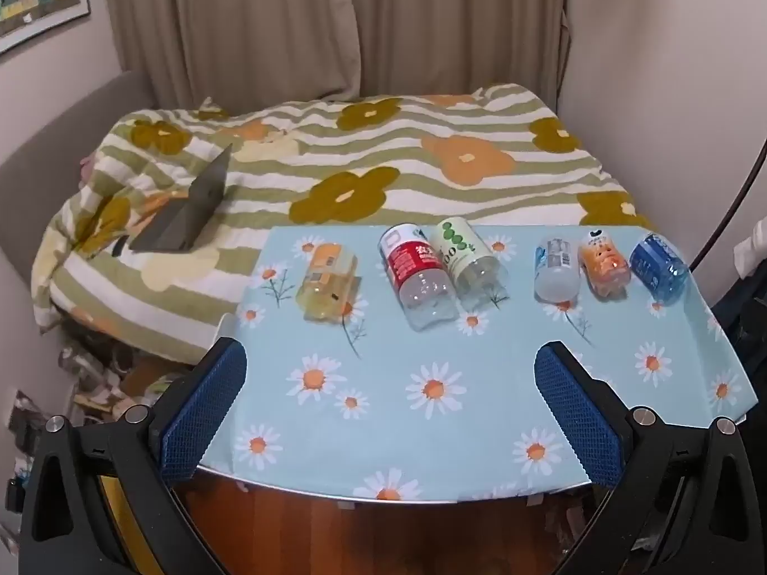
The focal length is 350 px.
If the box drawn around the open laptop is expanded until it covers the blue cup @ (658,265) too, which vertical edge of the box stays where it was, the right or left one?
Left.

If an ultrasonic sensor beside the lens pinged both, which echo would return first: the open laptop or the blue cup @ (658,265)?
The blue cup.

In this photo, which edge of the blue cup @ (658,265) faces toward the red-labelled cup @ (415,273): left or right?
Left.

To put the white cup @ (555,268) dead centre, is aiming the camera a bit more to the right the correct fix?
Yes.

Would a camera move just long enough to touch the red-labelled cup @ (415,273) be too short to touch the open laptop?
Yes.

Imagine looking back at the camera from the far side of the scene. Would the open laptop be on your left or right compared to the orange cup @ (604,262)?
Right.

